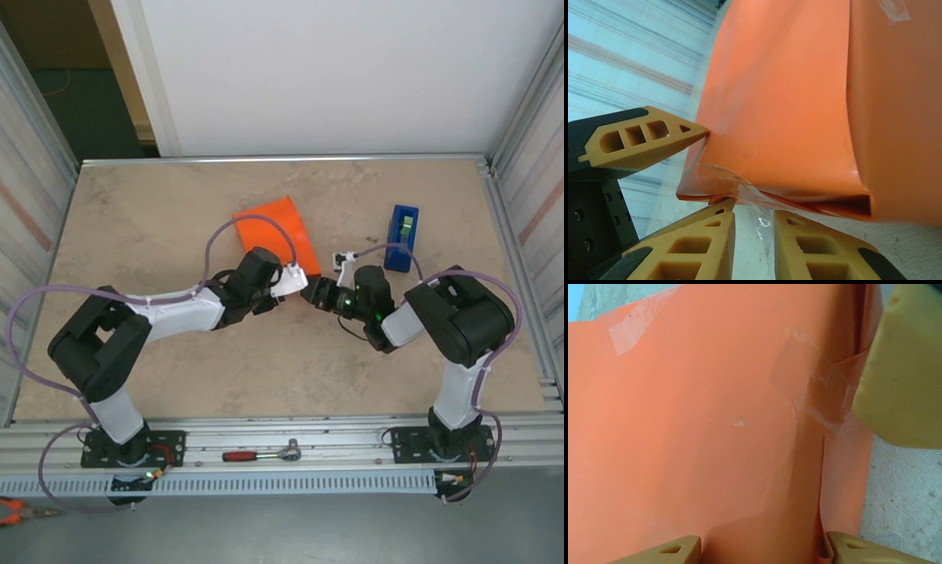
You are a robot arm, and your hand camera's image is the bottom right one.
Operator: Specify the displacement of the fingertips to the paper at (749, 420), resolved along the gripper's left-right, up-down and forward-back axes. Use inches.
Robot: left: 0.2 / up: 1.6 / forward: 0.5
